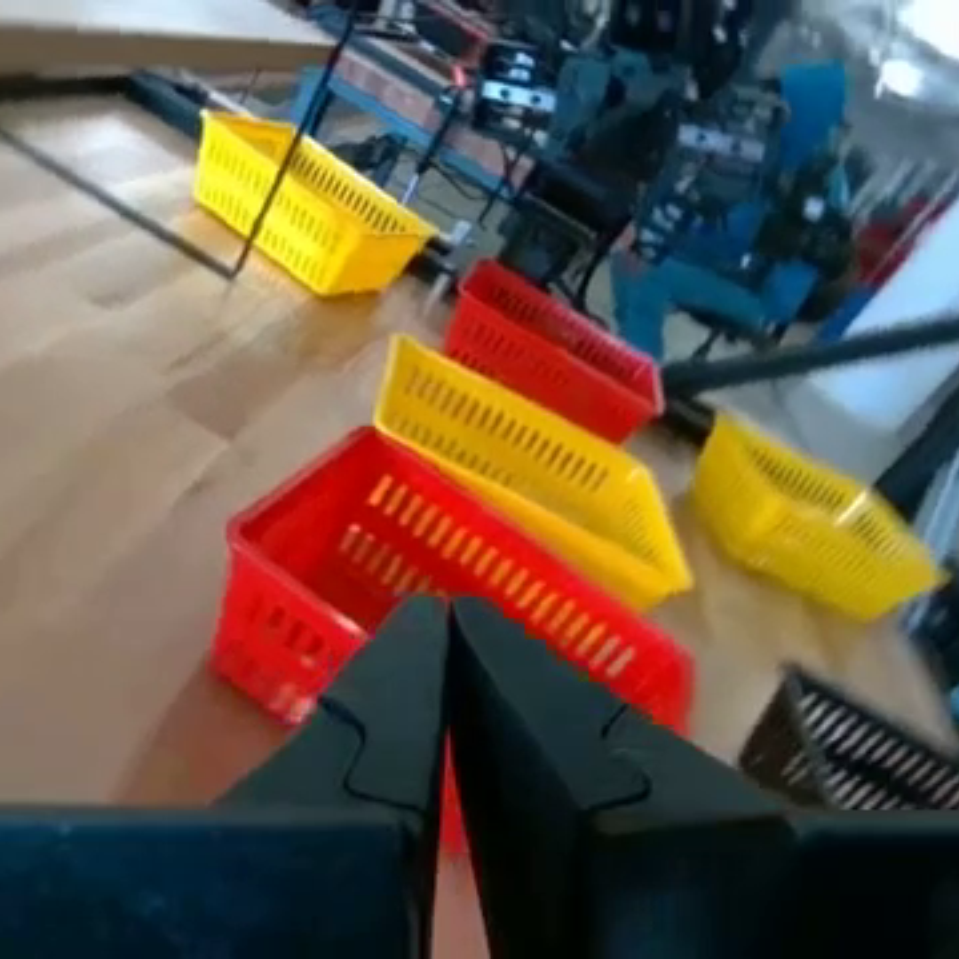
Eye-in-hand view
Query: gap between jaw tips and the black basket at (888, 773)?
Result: It measures 35.8 cm.
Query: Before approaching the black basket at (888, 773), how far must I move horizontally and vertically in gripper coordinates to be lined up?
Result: It's 21.2 cm to the right and 19.2 cm down in the gripper's frame.
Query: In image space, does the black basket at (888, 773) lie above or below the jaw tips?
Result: The black basket at (888, 773) appears below the jaw tips in the photo.
